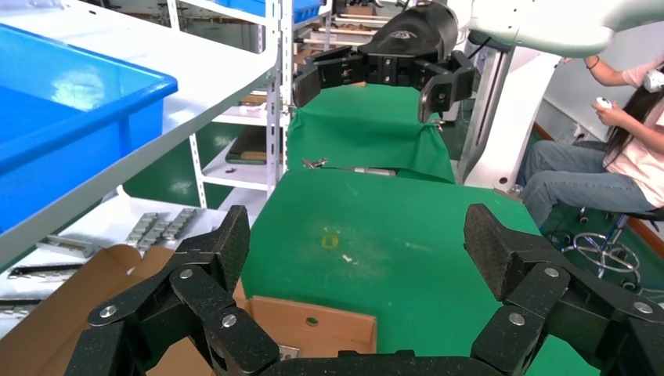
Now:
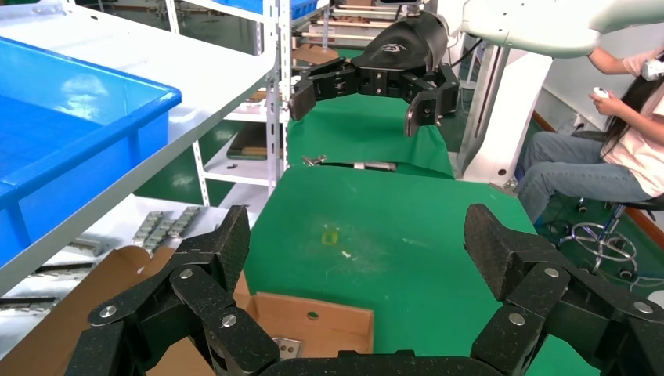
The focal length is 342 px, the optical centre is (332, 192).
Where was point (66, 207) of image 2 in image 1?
[45, 195]
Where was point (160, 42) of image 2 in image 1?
[160, 38]
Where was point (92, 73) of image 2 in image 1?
[83, 59]
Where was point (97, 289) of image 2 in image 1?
[84, 290]
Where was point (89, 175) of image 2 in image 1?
[74, 161]
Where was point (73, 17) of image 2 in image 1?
[70, 11]
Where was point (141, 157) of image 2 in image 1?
[133, 145]
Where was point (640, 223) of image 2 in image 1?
[643, 235]
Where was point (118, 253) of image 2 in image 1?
[107, 253]
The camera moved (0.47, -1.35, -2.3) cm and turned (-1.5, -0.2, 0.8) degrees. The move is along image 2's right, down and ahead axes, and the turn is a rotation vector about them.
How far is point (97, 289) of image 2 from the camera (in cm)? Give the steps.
Match in image 1: (84, 290)
Lens distortion: small
Corrected for the turn = (84, 290) rotated by (1.5, 0.2, -0.8) degrees = (89, 284)
Parallax in x = 89 - 97 = -8 px, too small to triangulate
Depth ≈ 45.2 cm
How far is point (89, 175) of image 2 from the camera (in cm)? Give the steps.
Match in image 1: (74, 161)
Lens distortion: small
Corrected for the turn = (74, 161) rotated by (1.5, 0.2, -0.8) degrees = (75, 156)
Parallax in y = 156 - 175 = -19 px
Pixels from centre = 156 - 192 = -36 px
Depth = (focal length * move down - pixels from centre * move ahead) / parallax = (342 * (-1.35) - (-36) * (-2.3)) / (-19) = (-461.7 - 82.8) / (-19) = -544.5 / (-19) = 28.7 cm
